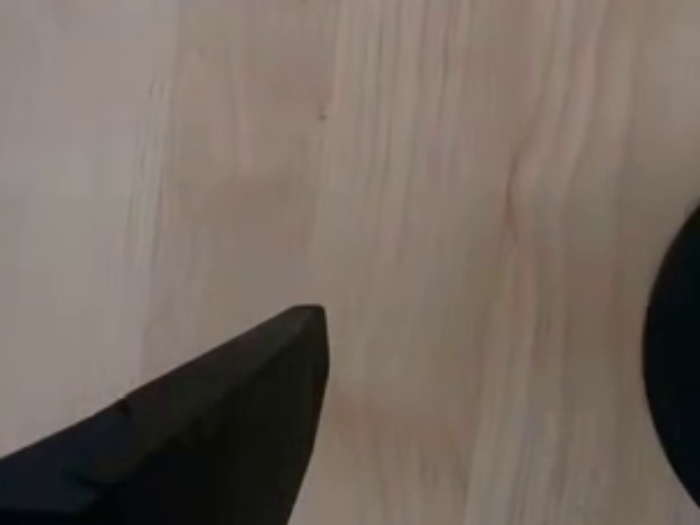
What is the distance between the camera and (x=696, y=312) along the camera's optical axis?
116mm

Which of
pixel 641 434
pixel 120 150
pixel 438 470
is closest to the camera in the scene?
pixel 641 434

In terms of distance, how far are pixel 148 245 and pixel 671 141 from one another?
5.05 inches

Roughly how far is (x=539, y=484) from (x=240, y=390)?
9.3 centimetres

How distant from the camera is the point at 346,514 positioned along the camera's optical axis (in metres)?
0.176

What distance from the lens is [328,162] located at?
0.172m

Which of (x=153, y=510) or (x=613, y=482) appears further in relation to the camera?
(x=613, y=482)

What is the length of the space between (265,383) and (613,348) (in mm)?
82

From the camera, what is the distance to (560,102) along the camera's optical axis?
0.475 ft

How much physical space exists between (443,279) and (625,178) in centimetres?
4.4

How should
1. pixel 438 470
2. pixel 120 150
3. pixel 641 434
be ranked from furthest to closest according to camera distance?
pixel 120 150
pixel 438 470
pixel 641 434

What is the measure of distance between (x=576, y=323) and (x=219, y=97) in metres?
0.099

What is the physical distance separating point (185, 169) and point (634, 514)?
129mm

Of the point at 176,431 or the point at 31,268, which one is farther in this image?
the point at 31,268

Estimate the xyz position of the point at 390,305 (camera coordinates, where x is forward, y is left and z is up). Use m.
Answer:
(0.167, -0.009, -0.009)

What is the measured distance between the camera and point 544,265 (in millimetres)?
149

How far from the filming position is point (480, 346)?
0.516 ft

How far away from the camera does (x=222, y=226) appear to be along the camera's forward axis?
0.187 metres

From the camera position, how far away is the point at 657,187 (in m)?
0.137

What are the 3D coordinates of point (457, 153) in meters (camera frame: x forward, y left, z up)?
(0.156, -0.023, 0.023)

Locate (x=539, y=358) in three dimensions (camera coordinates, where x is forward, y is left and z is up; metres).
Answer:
(0.151, -0.039, -0.020)

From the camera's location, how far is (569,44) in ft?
0.469
